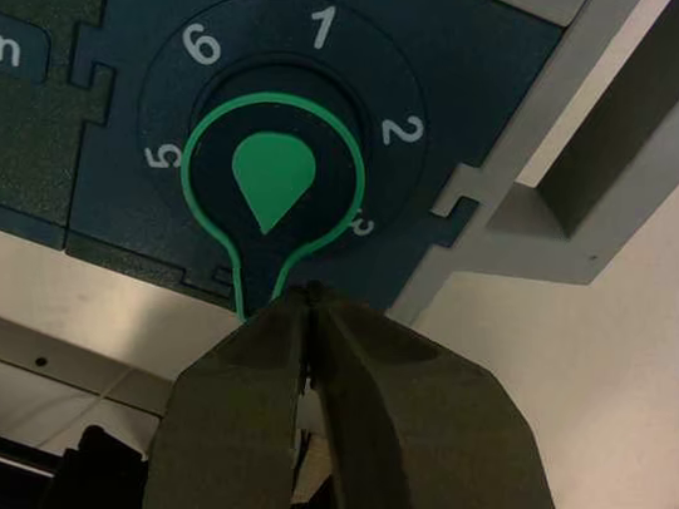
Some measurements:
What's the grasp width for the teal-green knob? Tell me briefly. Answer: Roughly 41 millimeters.
